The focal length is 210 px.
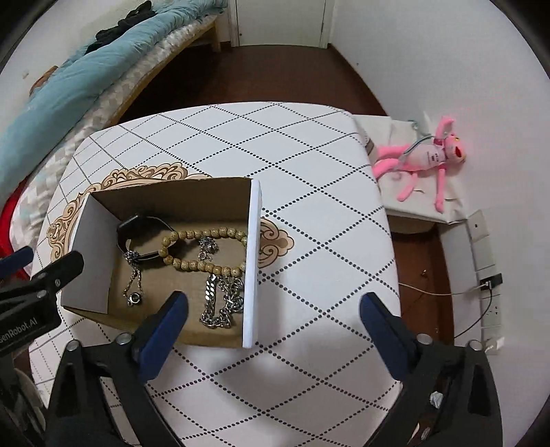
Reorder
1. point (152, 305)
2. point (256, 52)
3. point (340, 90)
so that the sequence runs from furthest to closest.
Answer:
1. point (256, 52)
2. point (340, 90)
3. point (152, 305)

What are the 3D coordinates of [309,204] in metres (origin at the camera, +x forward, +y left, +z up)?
(0.228, -0.039, 0.032)

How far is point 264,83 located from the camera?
3.546 ft

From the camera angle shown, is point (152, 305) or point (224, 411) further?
point (152, 305)

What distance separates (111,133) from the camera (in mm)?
288

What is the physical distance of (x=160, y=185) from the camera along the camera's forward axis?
0.514 ft

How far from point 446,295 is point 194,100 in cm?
154.0

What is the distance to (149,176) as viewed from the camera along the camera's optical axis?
243mm

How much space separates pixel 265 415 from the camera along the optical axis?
0.470 ft

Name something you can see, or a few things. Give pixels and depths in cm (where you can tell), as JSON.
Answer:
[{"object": "pink plush toy", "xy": [426, 155], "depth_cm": 50.6}, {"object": "black wristband", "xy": [139, 229], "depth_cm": 19.3}, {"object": "thick silver link chain", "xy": [222, 299]}, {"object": "beige bead bracelet", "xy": [203, 251]}, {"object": "open cardboard box", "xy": [250, 261], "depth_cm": 13.0}, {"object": "table", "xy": [309, 172], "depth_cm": 24.6}]

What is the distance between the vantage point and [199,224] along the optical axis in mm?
209

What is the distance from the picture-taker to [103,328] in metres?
0.17

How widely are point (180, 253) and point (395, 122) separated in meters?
0.83

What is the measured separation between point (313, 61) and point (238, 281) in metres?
1.83

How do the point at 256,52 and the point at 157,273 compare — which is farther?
the point at 256,52

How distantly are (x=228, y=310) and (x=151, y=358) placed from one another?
0.12 meters

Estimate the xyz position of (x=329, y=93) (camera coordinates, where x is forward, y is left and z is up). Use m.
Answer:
(1.056, -0.342, 0.858)

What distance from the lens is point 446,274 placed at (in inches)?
21.84
